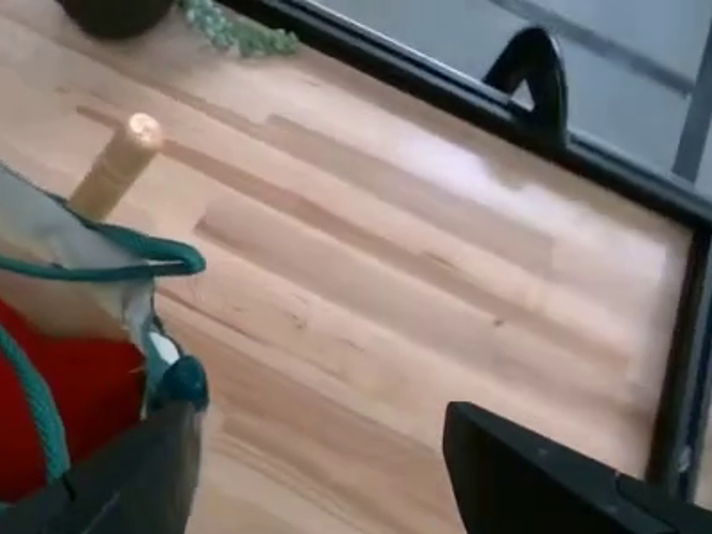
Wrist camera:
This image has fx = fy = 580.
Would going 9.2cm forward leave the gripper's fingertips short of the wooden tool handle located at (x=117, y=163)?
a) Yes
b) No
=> a
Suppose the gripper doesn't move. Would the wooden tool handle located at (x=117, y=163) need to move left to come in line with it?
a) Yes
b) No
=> b
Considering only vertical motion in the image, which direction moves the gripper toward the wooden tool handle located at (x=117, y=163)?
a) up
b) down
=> a
